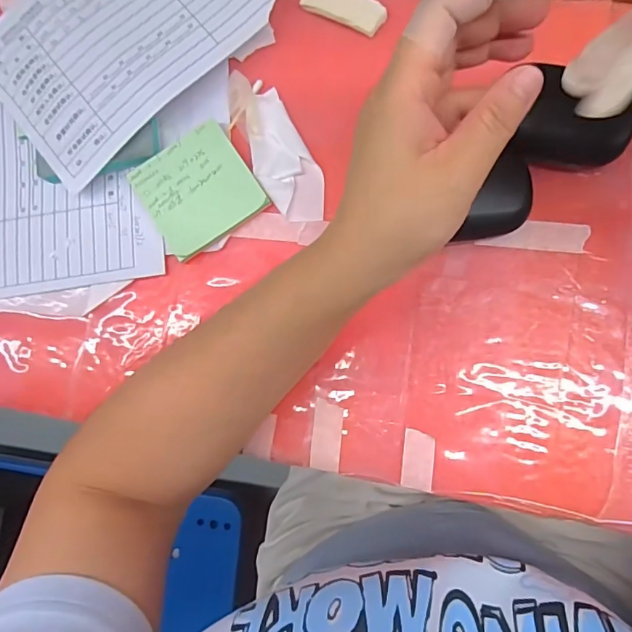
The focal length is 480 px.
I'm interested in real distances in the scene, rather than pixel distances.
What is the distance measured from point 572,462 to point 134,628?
0.258m

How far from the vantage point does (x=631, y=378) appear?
29.7cm

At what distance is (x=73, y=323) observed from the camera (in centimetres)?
35.8

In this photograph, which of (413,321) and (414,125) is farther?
(413,321)

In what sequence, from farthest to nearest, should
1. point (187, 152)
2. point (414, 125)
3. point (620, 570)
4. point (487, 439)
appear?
point (620, 570)
point (187, 152)
point (487, 439)
point (414, 125)

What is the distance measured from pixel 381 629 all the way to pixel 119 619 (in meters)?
0.123

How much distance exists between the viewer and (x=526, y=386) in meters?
0.305

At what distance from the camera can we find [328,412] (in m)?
0.324

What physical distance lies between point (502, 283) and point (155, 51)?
29.3 centimetres

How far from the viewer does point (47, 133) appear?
35.9 cm

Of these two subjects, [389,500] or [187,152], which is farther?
[389,500]

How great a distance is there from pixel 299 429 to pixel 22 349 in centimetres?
21.5

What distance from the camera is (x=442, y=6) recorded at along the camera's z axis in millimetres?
190

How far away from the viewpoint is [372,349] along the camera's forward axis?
0.327 m

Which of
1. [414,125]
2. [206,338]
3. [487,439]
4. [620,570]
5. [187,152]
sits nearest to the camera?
[414,125]

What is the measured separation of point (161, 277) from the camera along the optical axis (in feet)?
1.160

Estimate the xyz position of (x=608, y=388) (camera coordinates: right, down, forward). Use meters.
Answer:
(0.184, 0.045, 0.299)

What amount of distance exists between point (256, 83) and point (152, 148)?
0.089m

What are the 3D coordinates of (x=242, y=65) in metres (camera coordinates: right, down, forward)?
(-0.055, -0.188, 0.358)

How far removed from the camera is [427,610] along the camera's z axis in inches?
8.79

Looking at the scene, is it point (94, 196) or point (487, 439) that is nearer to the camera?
point (487, 439)

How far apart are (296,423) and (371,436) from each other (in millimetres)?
51

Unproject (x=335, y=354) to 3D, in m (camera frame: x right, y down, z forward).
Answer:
(0.014, 0.026, 0.331)
